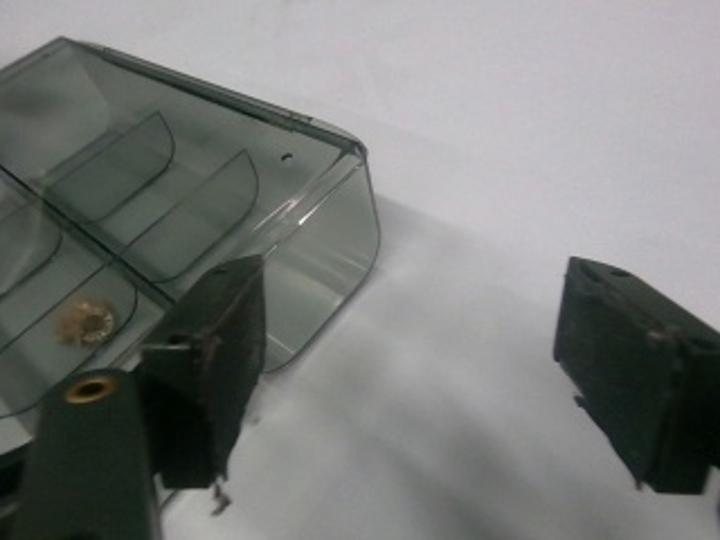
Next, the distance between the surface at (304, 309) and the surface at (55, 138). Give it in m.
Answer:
~0.175 meters
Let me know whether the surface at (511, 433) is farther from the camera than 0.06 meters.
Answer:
Yes
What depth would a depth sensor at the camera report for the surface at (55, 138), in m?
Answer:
The camera is 0.236 meters from the surface at (55, 138).
